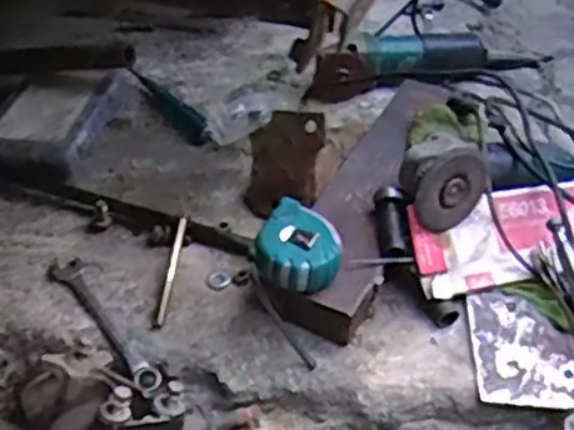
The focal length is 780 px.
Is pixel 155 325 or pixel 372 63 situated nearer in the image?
pixel 155 325

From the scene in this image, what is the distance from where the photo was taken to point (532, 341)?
0.827 metres

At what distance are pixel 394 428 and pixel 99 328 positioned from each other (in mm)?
328

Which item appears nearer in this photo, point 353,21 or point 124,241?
point 353,21

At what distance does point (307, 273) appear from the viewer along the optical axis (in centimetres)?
79.1

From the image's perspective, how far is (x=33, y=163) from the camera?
1.032m

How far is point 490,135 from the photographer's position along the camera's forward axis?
972 millimetres

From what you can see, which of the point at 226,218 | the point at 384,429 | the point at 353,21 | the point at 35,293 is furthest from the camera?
the point at 226,218

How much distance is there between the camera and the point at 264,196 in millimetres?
964

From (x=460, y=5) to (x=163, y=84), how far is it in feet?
2.099

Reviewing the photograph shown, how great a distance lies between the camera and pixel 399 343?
32.88 inches

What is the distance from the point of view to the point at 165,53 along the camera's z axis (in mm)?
1307

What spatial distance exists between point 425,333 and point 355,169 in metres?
0.235

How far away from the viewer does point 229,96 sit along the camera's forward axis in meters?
1.185

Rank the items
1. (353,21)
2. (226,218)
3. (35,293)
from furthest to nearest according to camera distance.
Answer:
(226,218) > (35,293) > (353,21)

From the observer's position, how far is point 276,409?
0.821 m

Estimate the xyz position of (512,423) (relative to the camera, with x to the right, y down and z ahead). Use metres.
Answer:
(0.227, 0.210, 0.780)

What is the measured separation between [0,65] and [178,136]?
12.53 inches

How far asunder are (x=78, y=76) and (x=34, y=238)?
0.275m

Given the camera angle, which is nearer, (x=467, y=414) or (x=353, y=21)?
(x=353, y=21)

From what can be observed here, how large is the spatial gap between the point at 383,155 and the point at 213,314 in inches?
11.84

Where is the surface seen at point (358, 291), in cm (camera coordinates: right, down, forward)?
(7.5, 8.1, 81.9)

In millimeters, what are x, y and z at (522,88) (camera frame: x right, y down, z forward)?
(390, -211, 1281)
